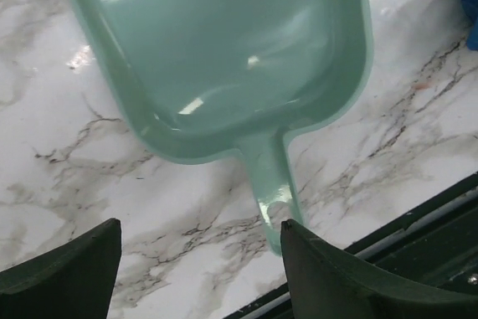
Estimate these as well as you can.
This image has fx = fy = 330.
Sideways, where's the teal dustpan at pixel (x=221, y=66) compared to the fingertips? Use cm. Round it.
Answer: Right: 1 cm
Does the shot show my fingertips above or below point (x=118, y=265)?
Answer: Above
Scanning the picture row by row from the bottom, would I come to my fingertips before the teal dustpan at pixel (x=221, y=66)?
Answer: Yes
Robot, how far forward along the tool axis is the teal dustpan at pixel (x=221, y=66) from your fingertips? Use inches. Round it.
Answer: Approximately 4 in
